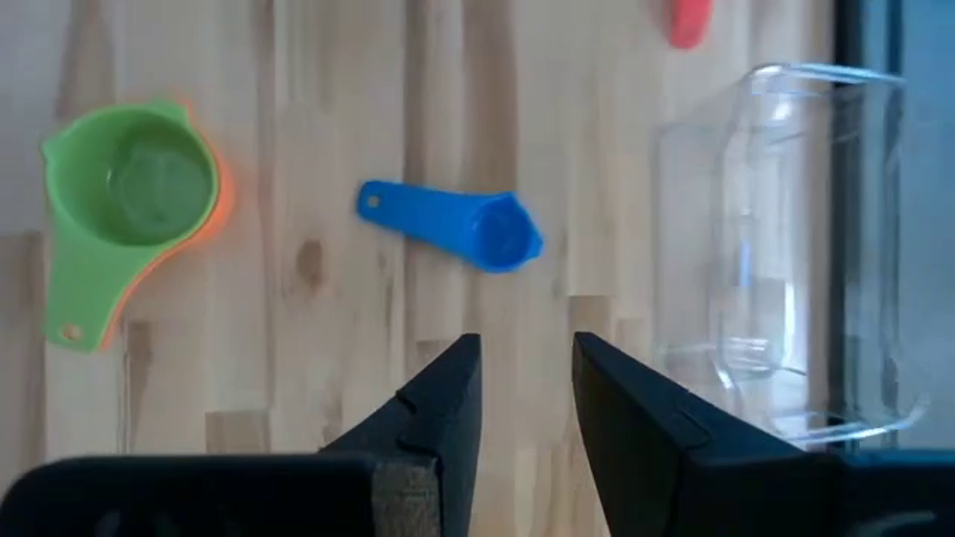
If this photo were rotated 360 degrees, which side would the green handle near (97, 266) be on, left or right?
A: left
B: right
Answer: A: left
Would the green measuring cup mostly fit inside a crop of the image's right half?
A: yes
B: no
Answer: B: no
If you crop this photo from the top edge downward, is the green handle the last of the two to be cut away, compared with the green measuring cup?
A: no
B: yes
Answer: B: yes
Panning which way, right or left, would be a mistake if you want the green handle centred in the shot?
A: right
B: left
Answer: A: right
